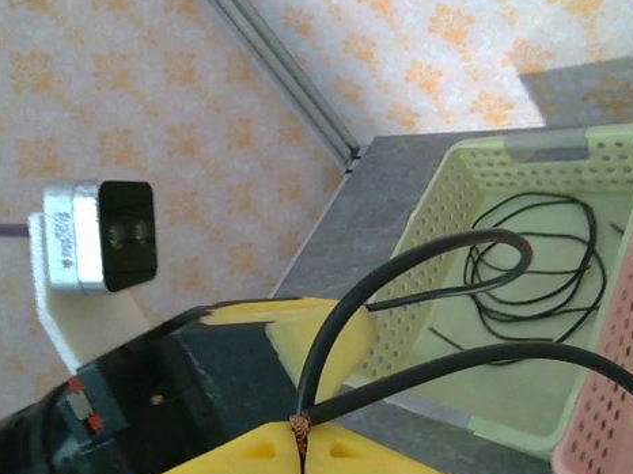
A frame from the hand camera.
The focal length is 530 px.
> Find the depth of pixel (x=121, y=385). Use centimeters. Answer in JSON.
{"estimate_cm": 17.2}
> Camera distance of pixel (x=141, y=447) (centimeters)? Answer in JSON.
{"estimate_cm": 17.1}
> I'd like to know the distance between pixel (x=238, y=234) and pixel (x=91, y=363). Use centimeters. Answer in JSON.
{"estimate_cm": 63.8}
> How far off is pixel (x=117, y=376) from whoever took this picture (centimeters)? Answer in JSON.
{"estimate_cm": 17.2}
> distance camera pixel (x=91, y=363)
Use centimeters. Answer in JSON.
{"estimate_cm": 17.1}
